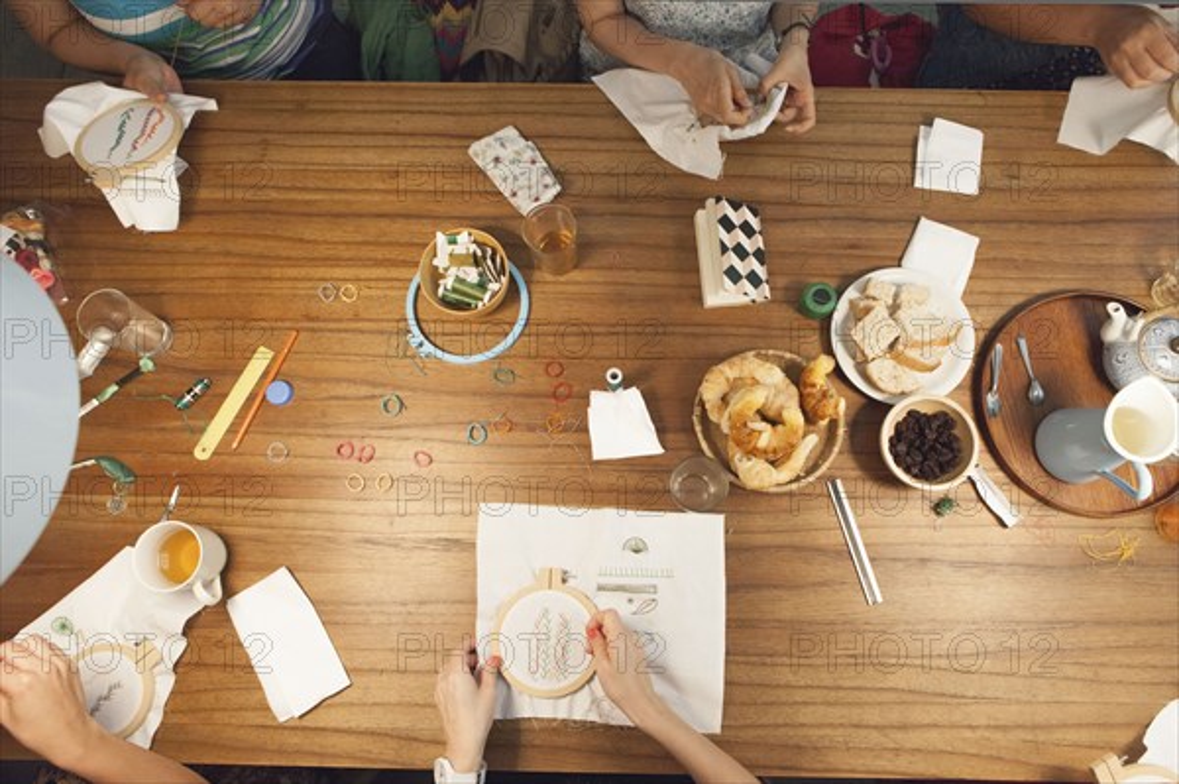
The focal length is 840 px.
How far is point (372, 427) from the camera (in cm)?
106.6
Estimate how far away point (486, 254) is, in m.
1.077
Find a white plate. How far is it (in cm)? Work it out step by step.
Pixel: (934, 305)
Edges: (832, 323), (973, 344)
Span in pixels = √((973 - 832)² + (344 - 323)²) = 143 px
Actual span ≈ 18.1 cm
Distance = focal length × actual span / span in pixels = 840 × 18.1 / 143 = 106.3 cm
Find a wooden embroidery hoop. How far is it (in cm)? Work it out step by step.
Pixel: (511, 604)
Edges: (535, 696), (545, 568)
Span in pixels = √((545 - 535)² + (696 - 568)²) = 128 px
Actual span ≈ 15.4 cm
Distance = focal length × actual span / span in pixels = 840 × 15.4 / 128 = 101.1 cm
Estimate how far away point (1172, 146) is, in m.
1.116
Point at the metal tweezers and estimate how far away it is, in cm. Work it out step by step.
Pixel: (855, 543)
Edges: (832, 480), (877, 604)
Span in pixels = √((877 - 832)² + (604 - 480)²) = 132 px
Actual span ≈ 15.8 cm
Distance = focal length × actual span / span in pixels = 840 × 15.8 / 132 = 100.5 cm
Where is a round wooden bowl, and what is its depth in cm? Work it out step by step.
Pixel: (822, 431)
Edges: (692, 413), (842, 443)
Span in pixels = √((842 - 692)² + (443 - 413)²) = 153 px
Actual span ≈ 18.7 cm
Distance = focal length × actual span / span in pixels = 840 × 18.7 / 153 = 102.7 cm
